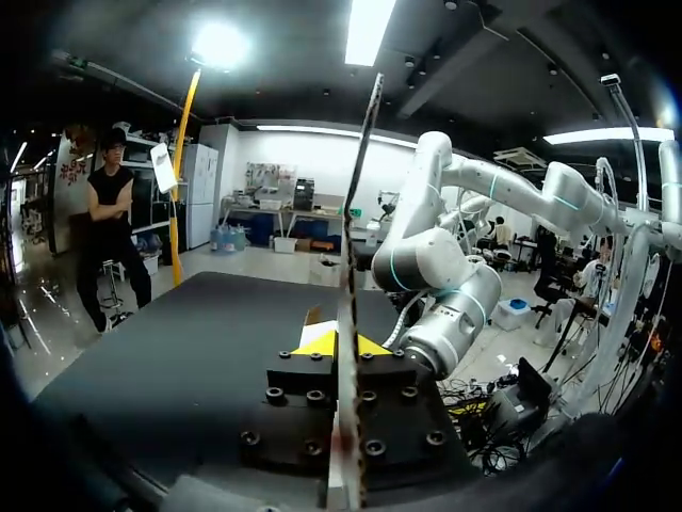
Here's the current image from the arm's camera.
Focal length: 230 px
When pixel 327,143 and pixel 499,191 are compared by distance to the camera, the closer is pixel 499,191.
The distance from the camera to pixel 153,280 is 2.05 meters.
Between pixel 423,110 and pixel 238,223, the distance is 4.59 meters.
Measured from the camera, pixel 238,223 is 4.28 meters away.
